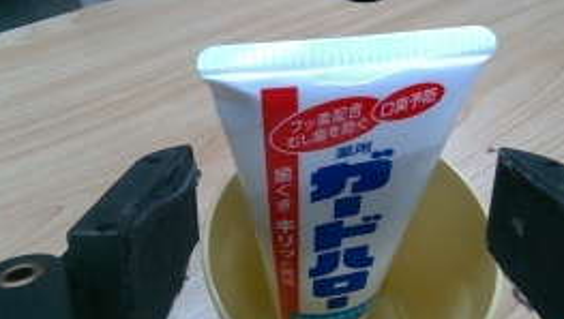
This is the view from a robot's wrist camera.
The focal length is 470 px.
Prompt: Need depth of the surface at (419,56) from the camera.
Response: The surface at (419,56) lies at roughly 9.4cm from the camera.

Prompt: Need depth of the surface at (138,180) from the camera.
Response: The surface at (138,180) lies at roughly 8.2cm from the camera.

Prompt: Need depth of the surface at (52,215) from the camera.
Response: The surface at (52,215) lies at roughly 25.2cm from the camera.

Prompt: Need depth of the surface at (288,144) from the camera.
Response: The surface at (288,144) lies at roughly 10.2cm from the camera.

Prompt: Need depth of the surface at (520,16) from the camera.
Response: The surface at (520,16) lies at roughly 36.4cm from the camera.

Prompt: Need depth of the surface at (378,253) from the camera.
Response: The surface at (378,253) lies at roughly 13.7cm from the camera.

